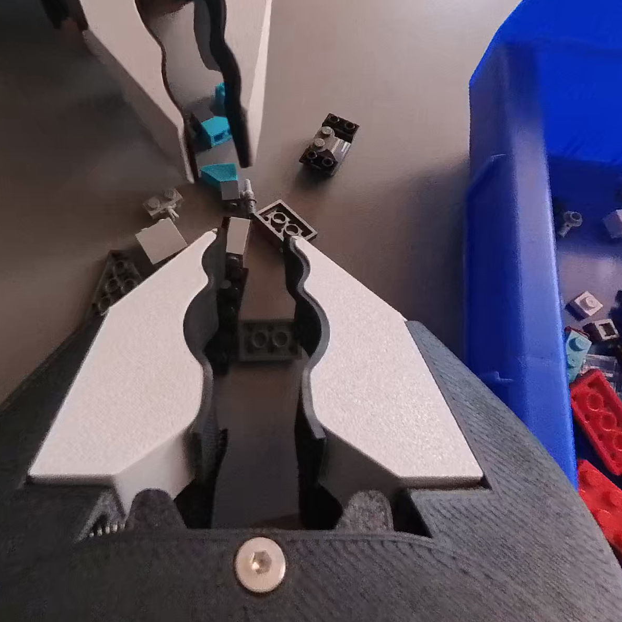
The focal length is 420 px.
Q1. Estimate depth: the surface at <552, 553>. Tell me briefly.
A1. Relative to the camera, the surface at <552, 553> sits at a depth of 64 mm.

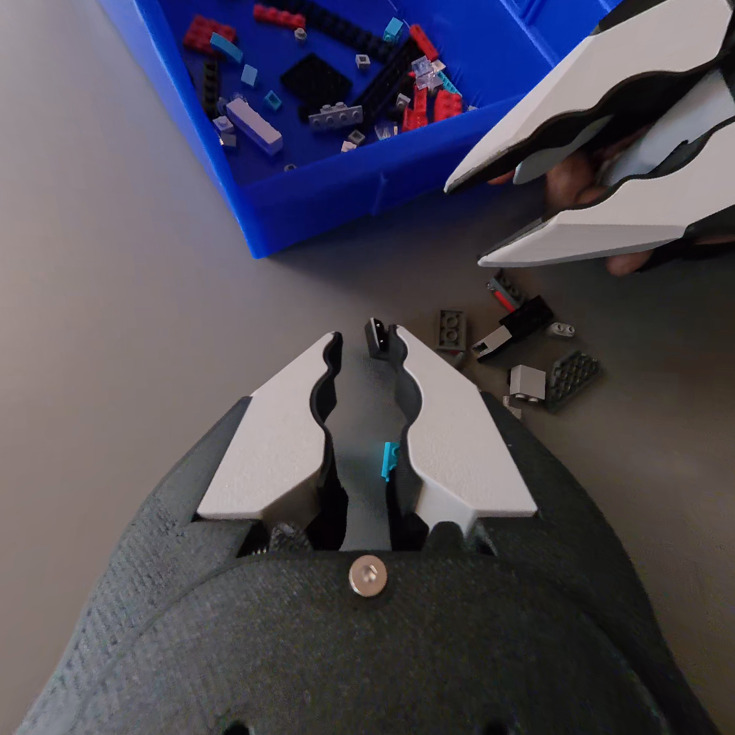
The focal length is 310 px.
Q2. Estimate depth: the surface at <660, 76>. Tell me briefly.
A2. Relative to the camera, the surface at <660, 76> sits at a depth of 104 mm.

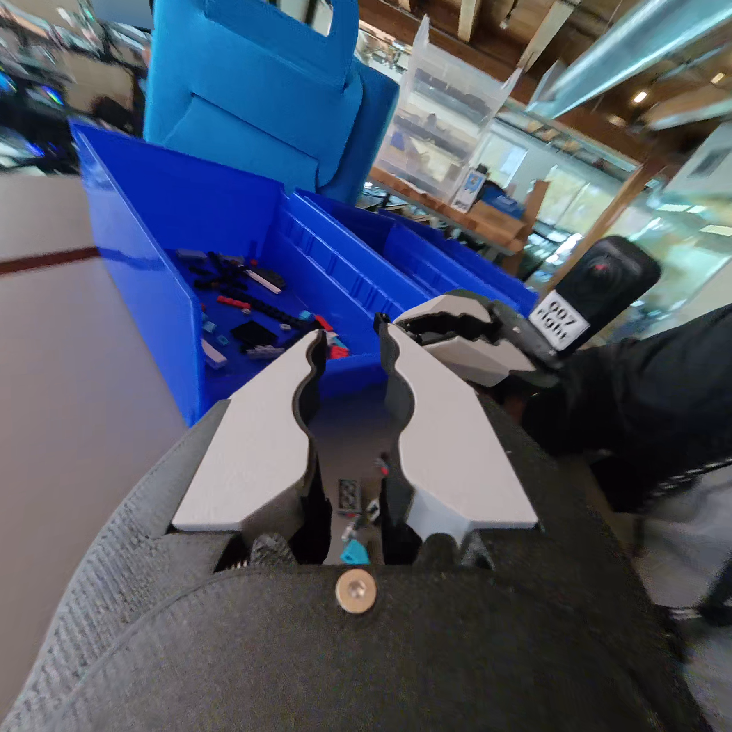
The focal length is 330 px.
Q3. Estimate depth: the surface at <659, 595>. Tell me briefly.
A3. Relative to the camera, the surface at <659, 595> sits at a depth of 270 mm.

